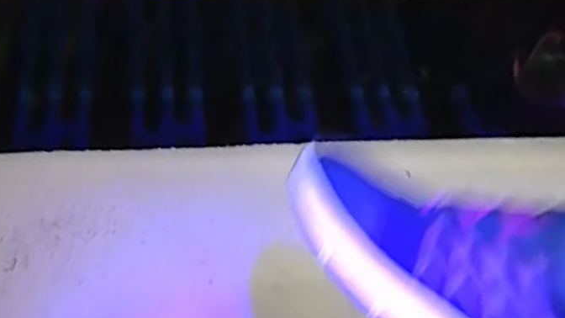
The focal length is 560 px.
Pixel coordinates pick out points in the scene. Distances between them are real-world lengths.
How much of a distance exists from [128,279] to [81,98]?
258mm

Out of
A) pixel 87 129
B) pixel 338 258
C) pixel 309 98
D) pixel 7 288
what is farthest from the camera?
pixel 309 98

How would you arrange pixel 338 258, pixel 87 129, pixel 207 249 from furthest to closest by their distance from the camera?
pixel 87 129 > pixel 207 249 > pixel 338 258

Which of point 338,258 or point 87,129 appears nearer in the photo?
point 338,258

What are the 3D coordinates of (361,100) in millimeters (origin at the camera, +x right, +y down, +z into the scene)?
(93, -74, 750)

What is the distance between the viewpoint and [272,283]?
0.546 metres

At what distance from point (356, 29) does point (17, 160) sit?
0.472 meters

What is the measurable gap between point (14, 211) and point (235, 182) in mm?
224

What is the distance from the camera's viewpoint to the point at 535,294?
0.280 m

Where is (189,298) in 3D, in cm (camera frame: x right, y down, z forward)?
(-8.9, 13.1, 52.3)

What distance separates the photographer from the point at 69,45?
2.244ft

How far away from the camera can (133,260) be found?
0.523 meters

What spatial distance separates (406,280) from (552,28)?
53.2 centimetres

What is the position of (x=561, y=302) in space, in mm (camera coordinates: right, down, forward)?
(117, 62, 277)

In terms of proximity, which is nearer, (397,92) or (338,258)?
(338,258)

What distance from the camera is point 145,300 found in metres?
0.511

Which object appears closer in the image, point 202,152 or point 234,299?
point 234,299

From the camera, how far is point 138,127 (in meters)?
0.660

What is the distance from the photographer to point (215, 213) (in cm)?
56.5

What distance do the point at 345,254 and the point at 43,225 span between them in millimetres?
335

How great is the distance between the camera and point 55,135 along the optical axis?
62.2 cm

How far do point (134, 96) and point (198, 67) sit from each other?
9.4 centimetres

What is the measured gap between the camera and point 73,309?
490 millimetres
